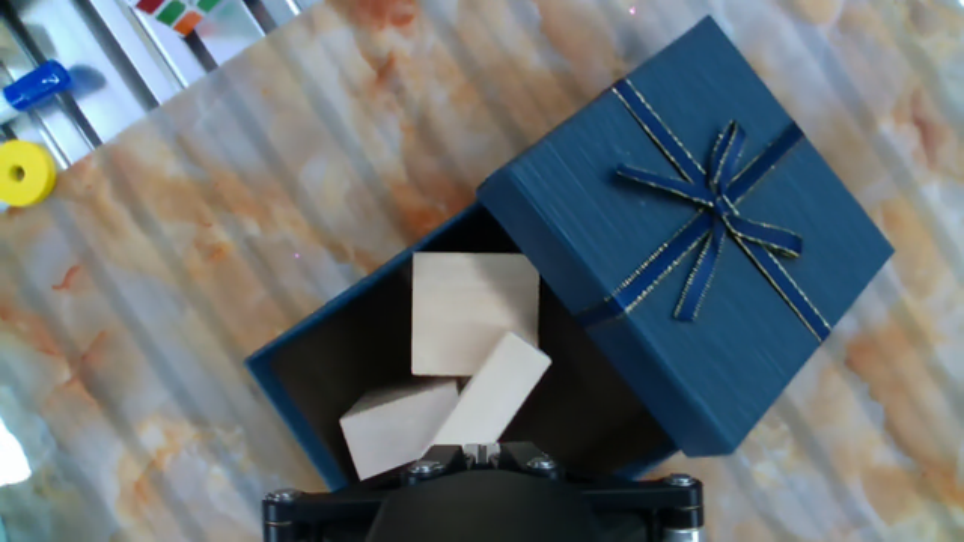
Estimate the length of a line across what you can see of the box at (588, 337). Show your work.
True size ≈ 14.8 cm
Endpoints: (478, 193), (674, 449)
Size in the image = √((674 − 478)² + (449 − 193)²) = 322 px
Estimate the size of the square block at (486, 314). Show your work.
True size ≈ 5.9 cm
Endpoints: (413, 314), (536, 314)
Size in the image = 536 − 413 = 123 px
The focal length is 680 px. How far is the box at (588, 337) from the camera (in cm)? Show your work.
Distance = focal length × true size ÷ size in the image = 680 × 14.8 ÷ 322 = 31.3 cm
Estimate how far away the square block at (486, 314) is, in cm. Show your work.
Distance = focal length × true size ÷ size in the image = 680 × 5.9 ÷ 123 = 32.6 cm
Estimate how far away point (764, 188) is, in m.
0.321
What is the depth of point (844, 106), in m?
0.368
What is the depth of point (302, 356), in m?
0.383
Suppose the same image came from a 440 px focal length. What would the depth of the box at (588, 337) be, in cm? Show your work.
Distance = focal length × true size ÷ size in the image = 440 × 14.8 ÷ 322 = 20.2 cm
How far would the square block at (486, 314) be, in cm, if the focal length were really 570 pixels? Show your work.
Distance = focal length × true size ÷ size in the image = 570 × 5.9 ÷ 123 = 27.3 cm
